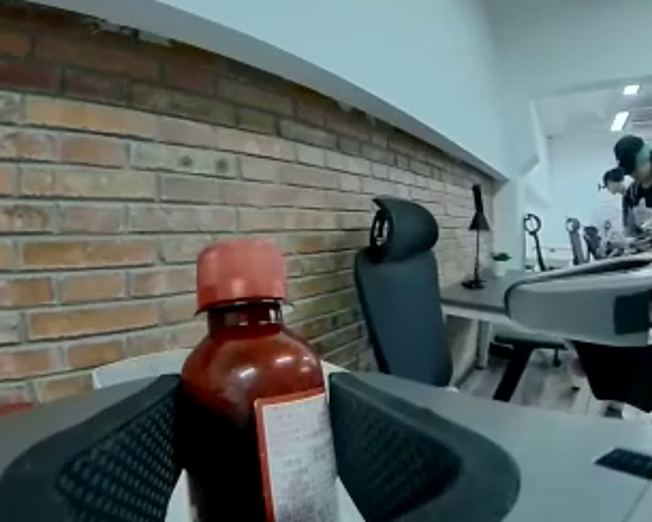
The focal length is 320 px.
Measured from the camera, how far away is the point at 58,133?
1.183 ft

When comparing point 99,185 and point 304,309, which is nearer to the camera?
point 99,185

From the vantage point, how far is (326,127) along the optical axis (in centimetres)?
84.3

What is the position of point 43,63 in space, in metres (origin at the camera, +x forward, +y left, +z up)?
(0.318, 0.424, 0.304)

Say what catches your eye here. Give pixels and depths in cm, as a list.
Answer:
- small bottle [259,454]: 8.3 cm

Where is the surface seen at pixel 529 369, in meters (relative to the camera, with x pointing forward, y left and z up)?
(2.245, -1.483, -0.790)

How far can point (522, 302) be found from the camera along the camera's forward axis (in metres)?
0.171

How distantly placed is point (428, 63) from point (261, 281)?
1.278 metres

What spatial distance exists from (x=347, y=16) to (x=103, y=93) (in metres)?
0.606

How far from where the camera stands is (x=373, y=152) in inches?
40.64

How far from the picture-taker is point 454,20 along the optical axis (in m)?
1.361

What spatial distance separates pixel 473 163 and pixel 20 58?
1913 mm

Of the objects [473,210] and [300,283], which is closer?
[300,283]

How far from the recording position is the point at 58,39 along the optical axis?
327 mm

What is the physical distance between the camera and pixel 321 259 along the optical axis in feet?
2.846

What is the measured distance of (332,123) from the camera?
0.862m

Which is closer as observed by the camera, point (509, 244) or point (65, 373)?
point (65, 373)

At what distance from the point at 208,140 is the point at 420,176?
0.970 m
